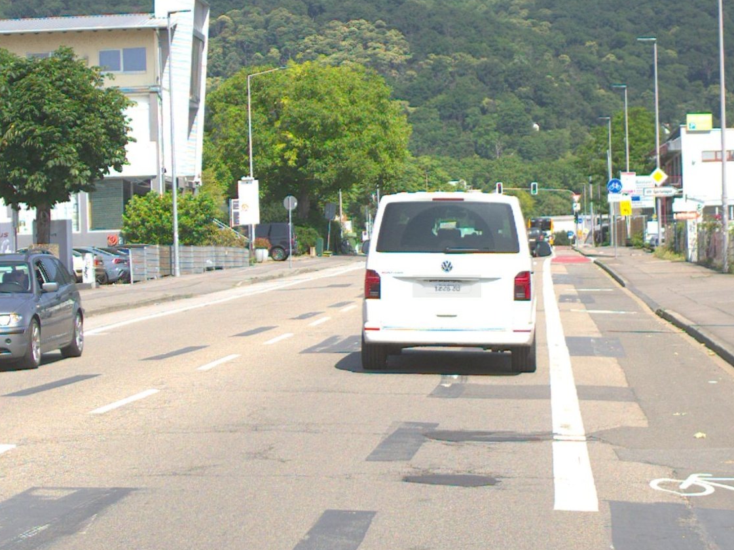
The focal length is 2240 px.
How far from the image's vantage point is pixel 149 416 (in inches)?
739

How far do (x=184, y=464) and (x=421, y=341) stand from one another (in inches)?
336

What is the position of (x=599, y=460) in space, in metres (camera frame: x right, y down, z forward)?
(1.59, 1.27, 15.49)

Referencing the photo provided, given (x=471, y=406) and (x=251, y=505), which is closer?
(x=251, y=505)

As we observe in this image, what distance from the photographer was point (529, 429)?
59.2 ft

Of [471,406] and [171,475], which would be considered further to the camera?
[471,406]

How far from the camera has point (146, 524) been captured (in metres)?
11.7

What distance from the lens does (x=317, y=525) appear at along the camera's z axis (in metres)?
11.8

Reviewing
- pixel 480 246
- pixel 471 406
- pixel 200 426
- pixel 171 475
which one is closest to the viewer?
pixel 171 475

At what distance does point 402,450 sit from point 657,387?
713 cm

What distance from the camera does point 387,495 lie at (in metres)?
13.3

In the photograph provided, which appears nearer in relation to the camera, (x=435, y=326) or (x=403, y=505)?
(x=403, y=505)

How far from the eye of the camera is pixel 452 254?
23440 mm

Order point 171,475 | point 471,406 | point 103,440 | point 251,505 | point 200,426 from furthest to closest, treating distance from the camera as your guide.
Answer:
point 471,406 > point 200,426 > point 103,440 > point 171,475 > point 251,505

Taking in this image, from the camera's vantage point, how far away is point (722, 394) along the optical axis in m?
21.6

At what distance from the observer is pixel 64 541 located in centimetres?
1114

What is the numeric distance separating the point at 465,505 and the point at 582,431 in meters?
5.09

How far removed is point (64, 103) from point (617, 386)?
3995 centimetres

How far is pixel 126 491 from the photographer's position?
13.4 m

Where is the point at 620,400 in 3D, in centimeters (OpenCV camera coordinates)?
(233, 115, 2075)

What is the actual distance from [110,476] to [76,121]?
4720 centimetres

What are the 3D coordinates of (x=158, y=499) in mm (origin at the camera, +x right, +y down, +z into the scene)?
(-1209, 1299, 13004)

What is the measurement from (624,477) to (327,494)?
2253 millimetres
